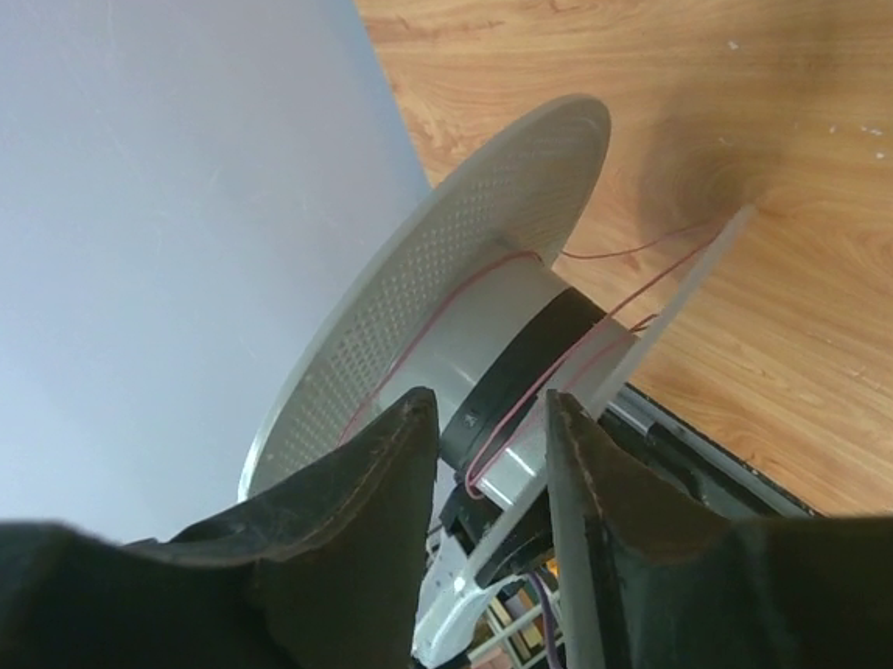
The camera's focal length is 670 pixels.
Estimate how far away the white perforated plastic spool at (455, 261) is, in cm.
20.5
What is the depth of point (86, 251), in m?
0.59
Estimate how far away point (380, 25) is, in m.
0.55
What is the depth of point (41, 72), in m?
0.53
